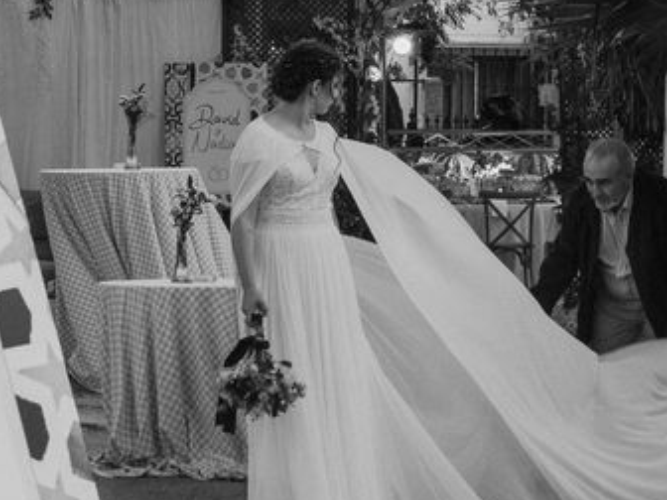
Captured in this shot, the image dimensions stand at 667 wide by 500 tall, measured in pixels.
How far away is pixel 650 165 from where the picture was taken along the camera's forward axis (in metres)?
10.7

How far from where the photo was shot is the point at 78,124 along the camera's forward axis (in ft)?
49.7

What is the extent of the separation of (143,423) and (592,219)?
2589mm

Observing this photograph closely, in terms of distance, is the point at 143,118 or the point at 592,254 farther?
the point at 143,118

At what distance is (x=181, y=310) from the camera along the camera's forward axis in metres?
9.43

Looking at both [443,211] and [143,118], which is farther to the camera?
[143,118]

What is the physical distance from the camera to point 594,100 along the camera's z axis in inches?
469

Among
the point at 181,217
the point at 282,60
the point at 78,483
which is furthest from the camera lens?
the point at 181,217

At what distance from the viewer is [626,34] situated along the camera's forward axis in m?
8.43

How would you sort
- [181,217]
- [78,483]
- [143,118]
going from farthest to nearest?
[143,118] > [181,217] > [78,483]

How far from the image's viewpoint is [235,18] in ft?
48.3

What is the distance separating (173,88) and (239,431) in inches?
226

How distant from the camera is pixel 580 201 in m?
8.31

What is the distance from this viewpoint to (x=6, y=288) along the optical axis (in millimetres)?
3375

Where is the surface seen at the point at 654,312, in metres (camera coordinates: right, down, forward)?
(1.33, 0.26, 8.08)

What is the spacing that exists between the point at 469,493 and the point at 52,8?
8251 mm

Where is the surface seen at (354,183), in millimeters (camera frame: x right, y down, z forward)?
(87, -278, 8129)

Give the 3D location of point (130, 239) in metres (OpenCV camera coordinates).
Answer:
(-1.24, -0.07, 11.82)

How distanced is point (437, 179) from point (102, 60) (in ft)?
9.43

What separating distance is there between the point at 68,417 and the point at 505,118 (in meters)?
16.0

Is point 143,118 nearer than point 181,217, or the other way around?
point 181,217

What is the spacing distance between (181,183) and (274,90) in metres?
4.69

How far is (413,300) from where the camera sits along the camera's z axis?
26.1 ft
